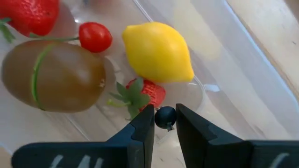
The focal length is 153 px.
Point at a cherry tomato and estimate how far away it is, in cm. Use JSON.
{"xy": [95, 36], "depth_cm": 11.6}
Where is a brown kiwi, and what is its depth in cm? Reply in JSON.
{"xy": [55, 76], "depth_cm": 10.0}
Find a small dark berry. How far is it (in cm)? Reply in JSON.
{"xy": [164, 117], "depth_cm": 9.6}
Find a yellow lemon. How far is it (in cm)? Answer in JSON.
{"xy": [158, 52], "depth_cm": 10.3}
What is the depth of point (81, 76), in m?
0.11
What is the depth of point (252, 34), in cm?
16.1
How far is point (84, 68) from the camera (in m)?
0.11
